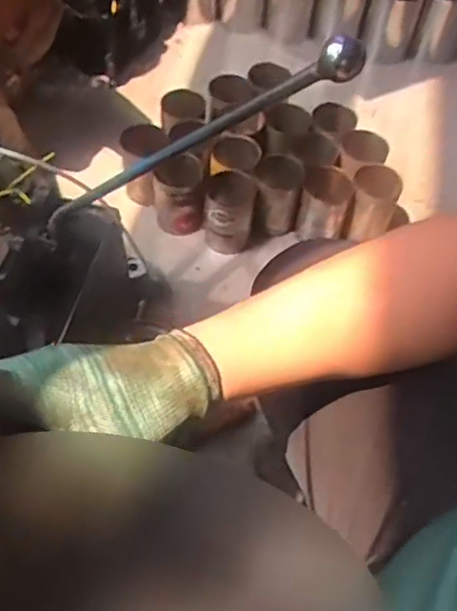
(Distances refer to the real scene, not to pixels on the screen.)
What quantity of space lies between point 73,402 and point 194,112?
0.96m

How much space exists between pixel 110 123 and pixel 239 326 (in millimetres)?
1132

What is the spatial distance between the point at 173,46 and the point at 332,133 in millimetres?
598

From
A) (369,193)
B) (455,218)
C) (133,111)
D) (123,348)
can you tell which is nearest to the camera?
(123,348)

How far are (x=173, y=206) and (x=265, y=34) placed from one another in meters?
0.74

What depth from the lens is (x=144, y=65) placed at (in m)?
1.48

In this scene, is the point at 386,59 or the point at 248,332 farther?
the point at 386,59

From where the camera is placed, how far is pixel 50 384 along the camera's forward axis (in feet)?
1.06

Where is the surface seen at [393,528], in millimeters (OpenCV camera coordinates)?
(136, 183, 486)

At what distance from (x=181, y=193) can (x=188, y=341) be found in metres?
0.75

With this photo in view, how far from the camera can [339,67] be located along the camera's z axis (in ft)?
1.26

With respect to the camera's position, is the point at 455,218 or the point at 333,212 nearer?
the point at 455,218

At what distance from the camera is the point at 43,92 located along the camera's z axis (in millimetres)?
1336

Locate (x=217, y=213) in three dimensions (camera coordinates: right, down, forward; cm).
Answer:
(-2.0, -16.3, 107.7)

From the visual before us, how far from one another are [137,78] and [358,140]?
61.3cm

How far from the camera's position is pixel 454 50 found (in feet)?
5.03

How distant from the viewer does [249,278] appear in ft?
3.63

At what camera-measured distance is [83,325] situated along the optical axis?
2.716ft

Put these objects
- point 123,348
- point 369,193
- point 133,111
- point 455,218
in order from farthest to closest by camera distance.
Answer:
point 133,111, point 369,193, point 455,218, point 123,348

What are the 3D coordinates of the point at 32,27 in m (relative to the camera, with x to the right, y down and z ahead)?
(-0.350, -0.497, 1.085)

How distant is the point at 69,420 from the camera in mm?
323

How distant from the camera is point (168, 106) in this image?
1202mm

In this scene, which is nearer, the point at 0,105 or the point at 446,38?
the point at 0,105
